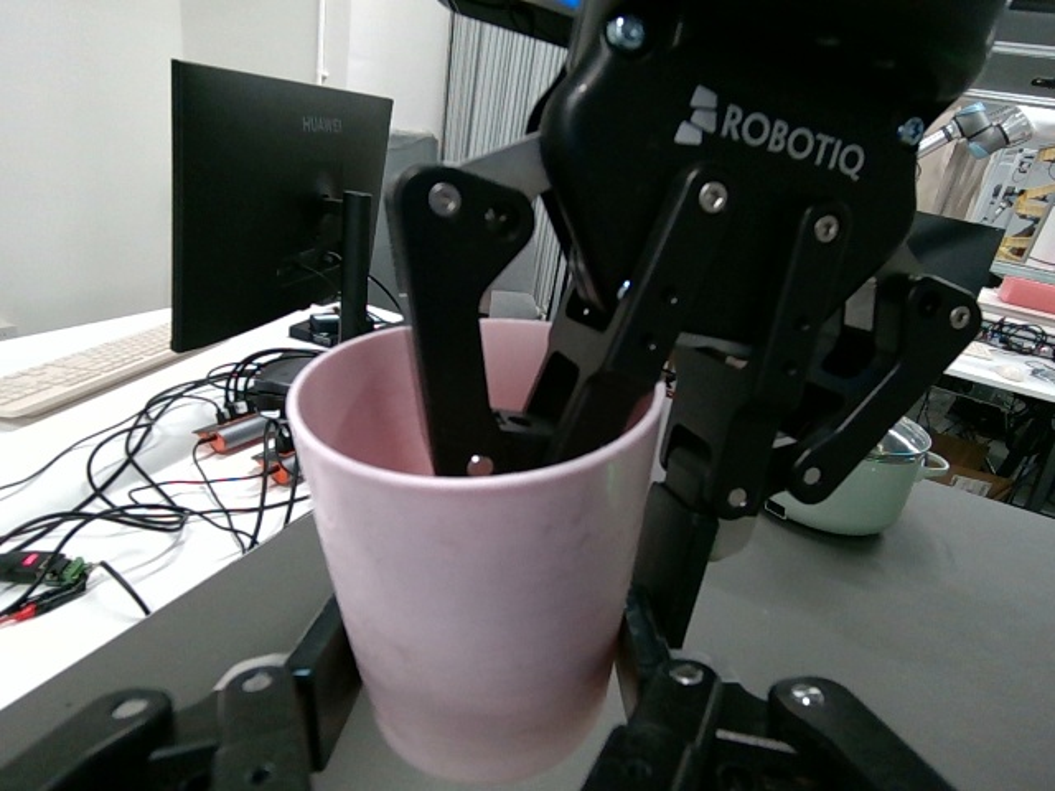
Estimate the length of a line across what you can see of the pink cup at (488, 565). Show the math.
Real size ≈ 5.6 cm
Edges: (319, 531), (624, 594)
Size in the image = sqrt((624 - 319)^2 + (594 - 531)^2) = 311 px
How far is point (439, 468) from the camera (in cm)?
12.2
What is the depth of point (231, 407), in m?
0.888
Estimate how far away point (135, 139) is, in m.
2.153
